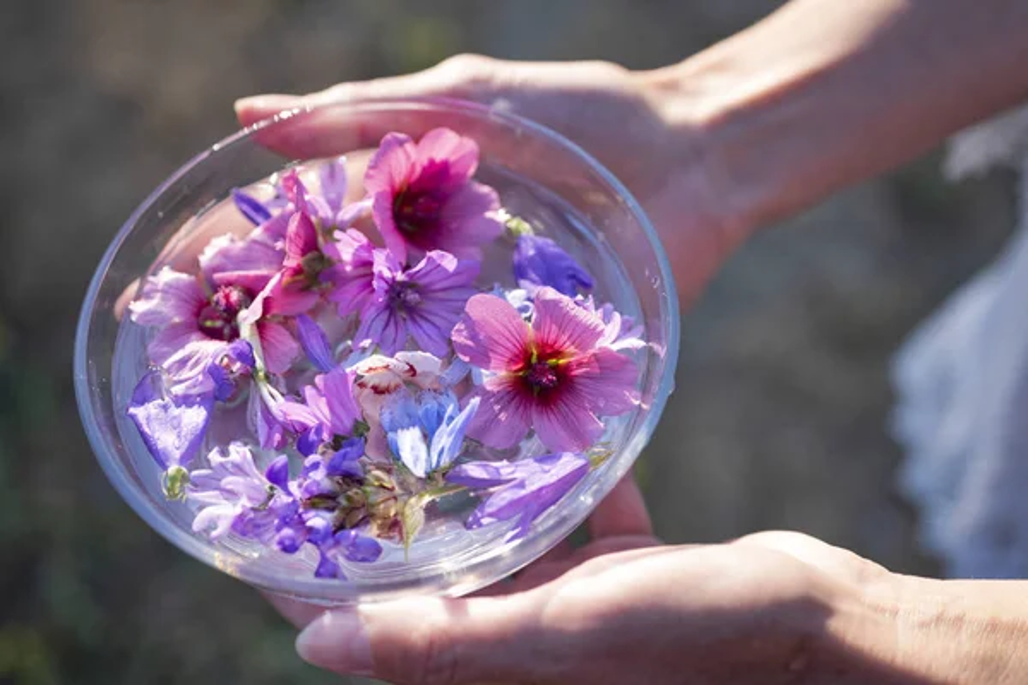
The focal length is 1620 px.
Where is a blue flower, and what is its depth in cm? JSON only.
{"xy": [519, 487], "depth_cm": 45.7}
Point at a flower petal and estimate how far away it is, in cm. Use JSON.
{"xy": [168, 422], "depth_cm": 47.4}
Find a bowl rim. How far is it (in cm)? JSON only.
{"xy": [362, 586], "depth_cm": 45.3}
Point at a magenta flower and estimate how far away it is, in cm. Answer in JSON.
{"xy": [543, 372], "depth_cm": 48.3}
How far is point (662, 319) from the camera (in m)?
0.497
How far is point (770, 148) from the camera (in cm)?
60.9
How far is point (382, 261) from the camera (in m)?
0.483
